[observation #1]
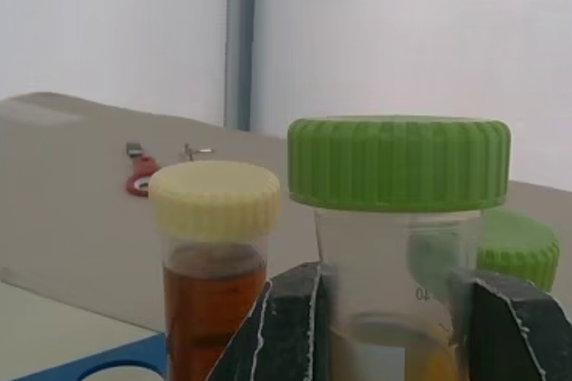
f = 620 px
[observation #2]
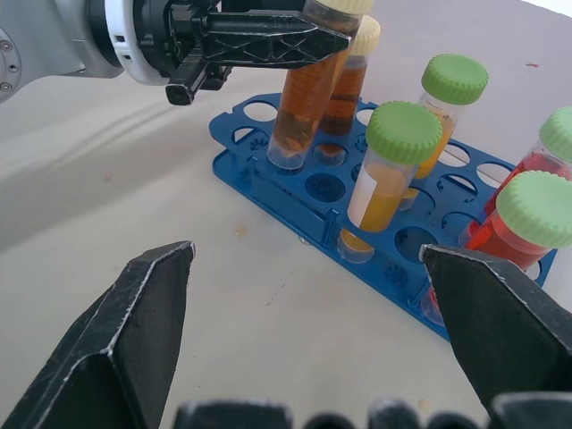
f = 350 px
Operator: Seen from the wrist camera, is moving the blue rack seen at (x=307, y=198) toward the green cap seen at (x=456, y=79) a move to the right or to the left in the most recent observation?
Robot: right
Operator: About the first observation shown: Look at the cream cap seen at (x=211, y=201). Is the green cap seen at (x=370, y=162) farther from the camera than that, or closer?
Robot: closer
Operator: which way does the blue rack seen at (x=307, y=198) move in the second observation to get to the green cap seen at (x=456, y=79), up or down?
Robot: up
